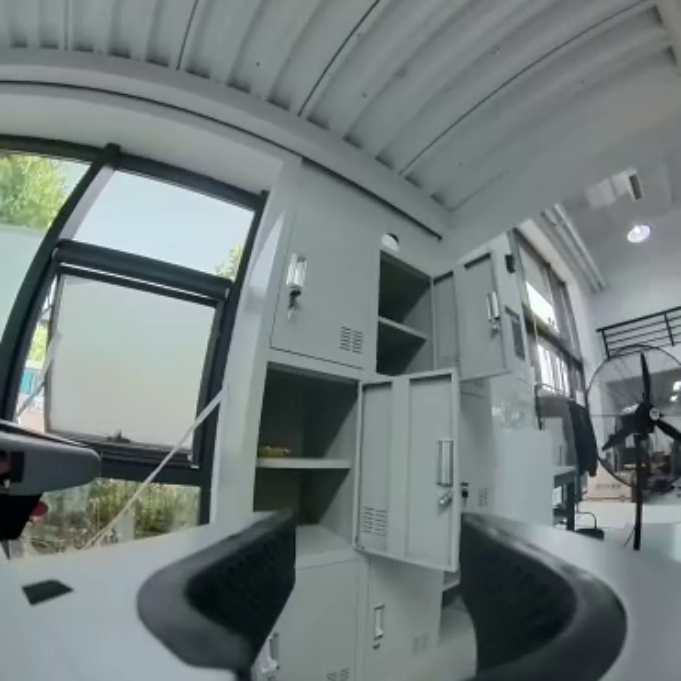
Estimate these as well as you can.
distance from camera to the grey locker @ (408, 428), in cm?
60.9 cm.
